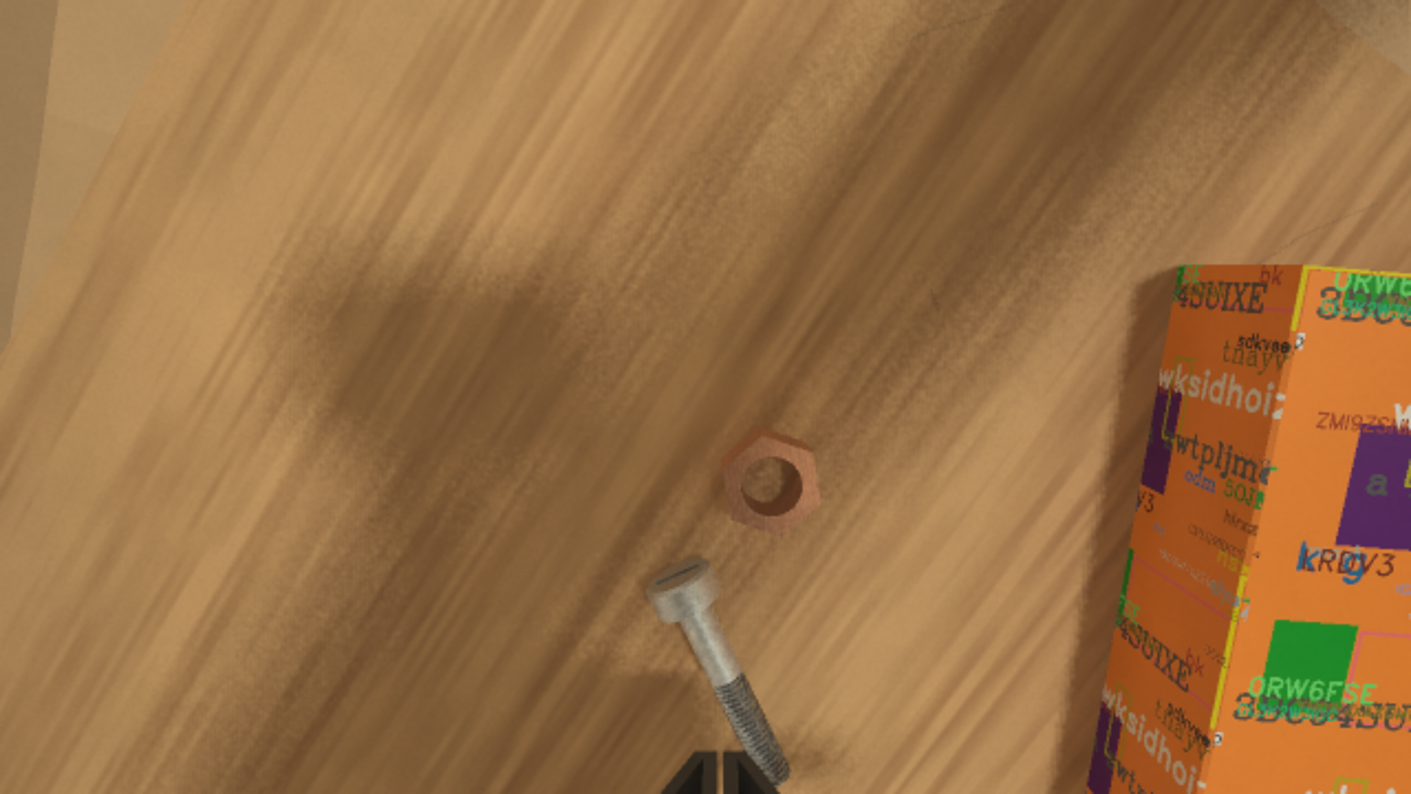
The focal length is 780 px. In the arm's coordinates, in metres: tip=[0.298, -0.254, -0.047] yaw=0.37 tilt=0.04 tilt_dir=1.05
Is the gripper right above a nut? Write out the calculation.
Nut: pixel (779, 508)
Going straight down, the gripper lands at: (715, 680)
Offset right in the image ≈ 0.013 m
Offset up in the image ≈ 0.043 m
Image right, in the arm's axes = (cos(yaw), sin(yaw)) = (cos(0.37), sin(0.37)) = (0.932, 0.362)
Image up, in the arm's axes = (-sin(yaw), cos(yaw)) = (-0.362, 0.932)
Move = offset right · image right + offset up · image up = 0.013 · (0.932, 0.362) + 0.043 · (-0.362, 0.932) = (-0.003, 0.045) m
Goal = tip + move = (0.298, -0.254) + (-0.003, 0.045) = (0.295, -0.209) m
Distance to move = √((-0.003)² + 0.045²) = 0.045 m
Lined up (within 0.02 m)? 0.045 ≥ 0.02, so no
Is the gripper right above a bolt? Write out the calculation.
Bolt: pixel (691, 605)
Going straight down, the gripper lands at: (715, 680)
Offset right in the image ≈ -0.005 m
Offset up in the image ≈ 0.026 m
Image right, in the arm's axes = (cos(yaw), sin(yaw)) = (cos(0.37), sin(0.37)) = (0.932, 0.362)
Image up, in the arm's axes = (-sin(yaw), cos(yaw)) = (-0.362, 0.932)
Move = offset right · image right + offset up · image up = -0.005 · (0.932, 0.362) + 0.026 · (-0.362, 0.932) = (-0.014, 0.022) m
Goal = tip + move = (0.298, -0.254) + (-0.014, 0.022) = (0.284, -0.232) m
Distance to move = √((-0.014)² + 0.022²) = 0.026 m
Lined up (within 0.02 m)? 0.026 ≥ 0.02, so no
